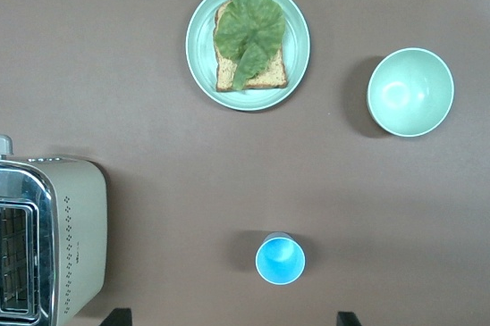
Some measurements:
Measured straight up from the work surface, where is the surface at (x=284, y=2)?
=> Its height is 1.6 centimeters.
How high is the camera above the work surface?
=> The camera is at 60.6 centimeters.
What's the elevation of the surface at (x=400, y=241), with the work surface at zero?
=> It's 0.0 centimeters up.
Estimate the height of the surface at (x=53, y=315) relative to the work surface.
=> Its height is 17.0 centimeters.
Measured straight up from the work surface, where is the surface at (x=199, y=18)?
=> Its height is 1.6 centimeters.
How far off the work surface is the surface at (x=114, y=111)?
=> It's 0.0 centimeters up.
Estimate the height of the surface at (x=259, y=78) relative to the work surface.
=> Its height is 2.4 centimeters.
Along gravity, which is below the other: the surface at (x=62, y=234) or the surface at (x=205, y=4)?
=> The surface at (x=205, y=4) is lower.
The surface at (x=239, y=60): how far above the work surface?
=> Its height is 2.8 centimeters.
